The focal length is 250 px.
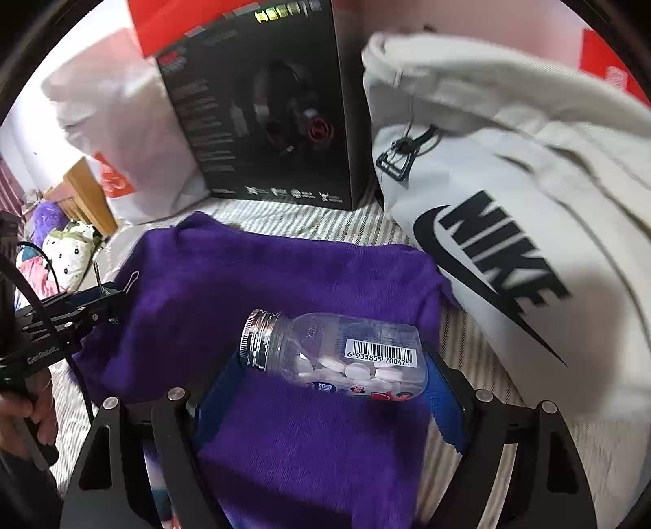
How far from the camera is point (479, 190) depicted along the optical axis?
0.413 feet

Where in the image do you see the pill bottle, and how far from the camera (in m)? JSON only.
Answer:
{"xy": [350, 354], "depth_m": 0.091}

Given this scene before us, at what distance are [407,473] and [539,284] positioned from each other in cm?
12.4

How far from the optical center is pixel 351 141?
0.681ft

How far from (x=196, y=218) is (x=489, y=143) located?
0.28m

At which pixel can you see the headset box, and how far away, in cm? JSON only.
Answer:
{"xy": [264, 114], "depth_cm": 19.8}

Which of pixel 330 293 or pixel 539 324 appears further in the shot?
pixel 330 293

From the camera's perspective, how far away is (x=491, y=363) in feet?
0.52

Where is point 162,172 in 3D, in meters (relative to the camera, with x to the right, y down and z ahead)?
(-0.223, -0.138, 0.256)

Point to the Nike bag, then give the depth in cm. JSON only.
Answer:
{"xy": [508, 228], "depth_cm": 11.2}

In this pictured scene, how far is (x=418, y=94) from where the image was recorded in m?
0.12

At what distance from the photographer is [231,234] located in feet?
0.72

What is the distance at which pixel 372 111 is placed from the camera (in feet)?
0.58

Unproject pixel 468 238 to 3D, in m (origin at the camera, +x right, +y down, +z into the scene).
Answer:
(0.087, -0.024, 0.139)

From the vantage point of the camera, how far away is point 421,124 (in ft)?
0.53

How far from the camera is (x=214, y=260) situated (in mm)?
238

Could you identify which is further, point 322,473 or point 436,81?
point 322,473

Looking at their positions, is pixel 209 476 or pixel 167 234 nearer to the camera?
pixel 209 476

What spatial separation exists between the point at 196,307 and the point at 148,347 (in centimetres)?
7.0

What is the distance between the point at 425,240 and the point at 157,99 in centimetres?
34.5
